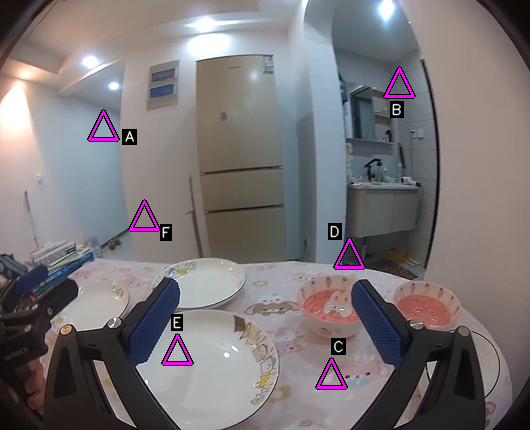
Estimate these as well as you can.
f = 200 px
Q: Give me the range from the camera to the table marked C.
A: The table marked C has a depth from the camera of 19cm.
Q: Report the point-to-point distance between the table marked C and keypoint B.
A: A string stretched from the table marked C to keypoint B would measure 259cm.
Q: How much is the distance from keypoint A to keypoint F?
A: The actual distance between keypoint A and keypoint F is close to 237cm.
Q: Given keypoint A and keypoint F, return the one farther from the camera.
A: Of keypoint A and keypoint F, the one farther from the camera is keypoint A.
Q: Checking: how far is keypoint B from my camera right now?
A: From the lens, keypoint B is about 149cm away.
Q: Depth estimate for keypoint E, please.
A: The depth at keypoint E is 23cm.
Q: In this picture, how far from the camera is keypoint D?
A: The depth of keypoint D is 201cm.
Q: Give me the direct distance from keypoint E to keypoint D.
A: Keypoint E and keypoint D are 207cm apart.
